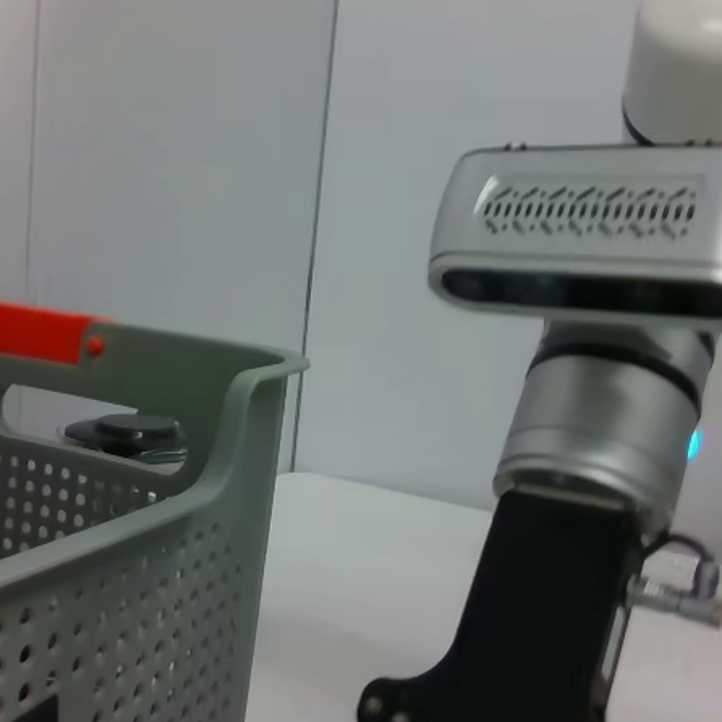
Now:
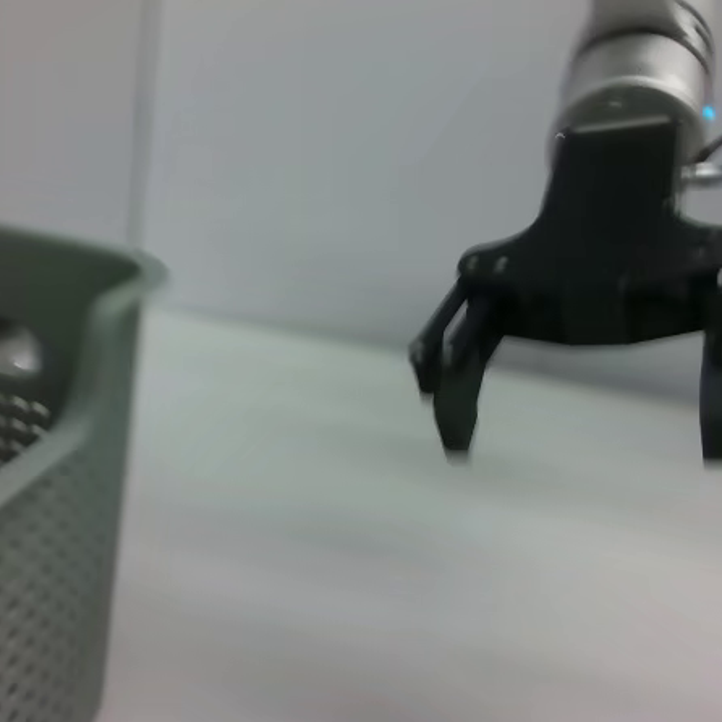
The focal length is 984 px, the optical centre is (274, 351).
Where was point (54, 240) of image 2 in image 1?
[210, 343]
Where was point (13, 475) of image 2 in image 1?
[147, 514]
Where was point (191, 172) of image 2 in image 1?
[358, 340]
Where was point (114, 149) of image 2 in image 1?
[285, 317]
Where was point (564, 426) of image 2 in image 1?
out of view
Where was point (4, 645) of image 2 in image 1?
[129, 698]
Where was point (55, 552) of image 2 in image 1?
[186, 619]
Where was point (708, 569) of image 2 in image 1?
out of view
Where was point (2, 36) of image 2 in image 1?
[191, 219]
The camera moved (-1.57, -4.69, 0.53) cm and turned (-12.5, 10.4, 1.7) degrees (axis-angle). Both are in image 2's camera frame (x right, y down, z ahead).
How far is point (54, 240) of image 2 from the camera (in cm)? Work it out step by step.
In image 1: (210, 343)
Lens distortion: small
With the camera's turn undone = (210, 343) rotated by (12.5, -10.4, -1.7) degrees = (18, 125)
Parallax in y = 125 - 240 = -115 px
Pixels from centre = 125 - 351 = -226 px
Depth = (focal length · move down - pixels from centre · move ahead) / parallax = (984 · (-4.69) - (-226) · 0.53) / (-115) = (-4614.96 - (-119.78)) / (-115) = -4495.18 / (-115) = 39.1 cm
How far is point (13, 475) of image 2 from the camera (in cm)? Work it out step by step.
In image 1: (147, 514)
Lens distortion: small
With the camera's turn undone = (147, 514) rotated by (12.5, -10.4, -1.7) degrees = (-37, 306)
Parallax in y = 306 - 475 = -169 px
Pixels from centre = 306 - 351 = -45 px
Depth = (focal length · move down - pixels from centre · move ahead) / parallax = (984 · (-4.69) - (-45) · 0.53) / (-169) = (-4614.96 - (-23.85)) / (-169) = -4591.11 / (-169) = 27.2 cm
